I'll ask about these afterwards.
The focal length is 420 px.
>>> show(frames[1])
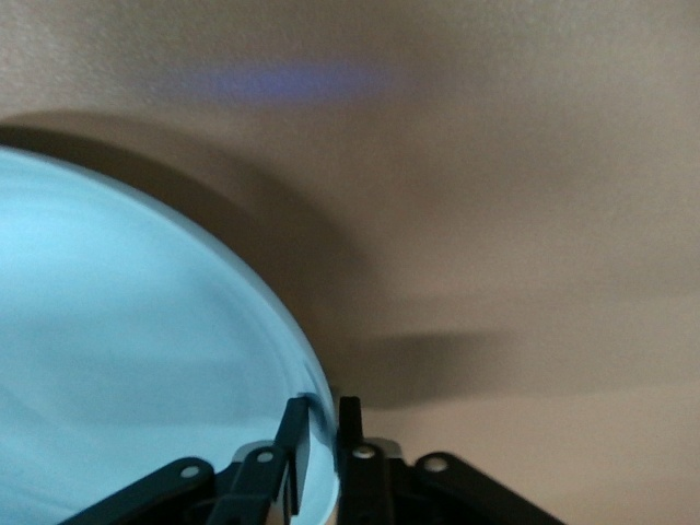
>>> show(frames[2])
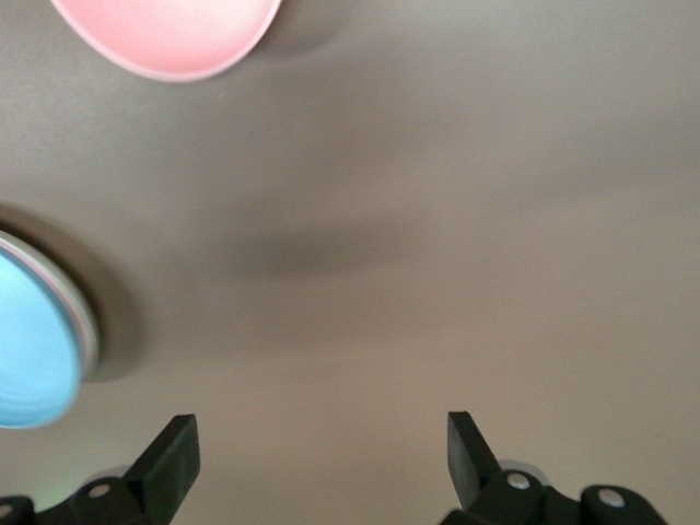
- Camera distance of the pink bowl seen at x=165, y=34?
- It's roughly 25.1 cm from the lens.
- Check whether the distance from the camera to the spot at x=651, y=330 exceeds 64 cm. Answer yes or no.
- no
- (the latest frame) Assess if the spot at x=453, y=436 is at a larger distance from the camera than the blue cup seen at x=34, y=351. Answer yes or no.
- no
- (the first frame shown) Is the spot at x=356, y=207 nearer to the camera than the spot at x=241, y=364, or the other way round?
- The spot at x=356, y=207, it seems.
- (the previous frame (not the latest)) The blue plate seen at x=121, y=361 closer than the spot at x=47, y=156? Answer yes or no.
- no
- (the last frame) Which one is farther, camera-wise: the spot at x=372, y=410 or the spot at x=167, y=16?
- The spot at x=372, y=410 is farther.
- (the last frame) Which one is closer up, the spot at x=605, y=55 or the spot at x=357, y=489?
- It looks like the spot at x=605, y=55 is nearer.
